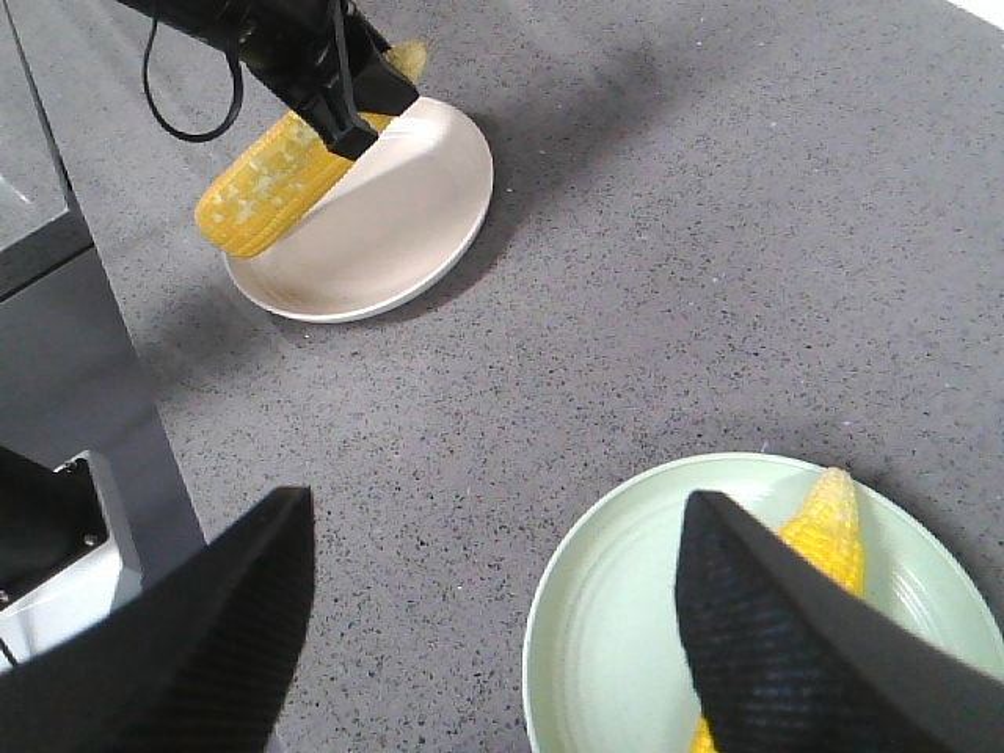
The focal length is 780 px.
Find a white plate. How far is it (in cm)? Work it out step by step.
Location: (399, 220)
Endpoints: (274, 313), (485, 144)
Span in pixels = sqrt((485 - 274)^2 + (313 - 144)^2) = 270 px
True span: about 17.2 cm
Depth = focal length * true span / span in pixels = 780 * 17.2 / 270 = 49.7 cm
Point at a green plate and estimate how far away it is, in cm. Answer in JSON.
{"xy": [607, 689], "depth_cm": 34.2}
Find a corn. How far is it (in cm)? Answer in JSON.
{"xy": [824, 532], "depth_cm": 32.2}
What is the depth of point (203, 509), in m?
0.446
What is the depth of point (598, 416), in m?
0.416
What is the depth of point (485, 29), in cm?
60.6
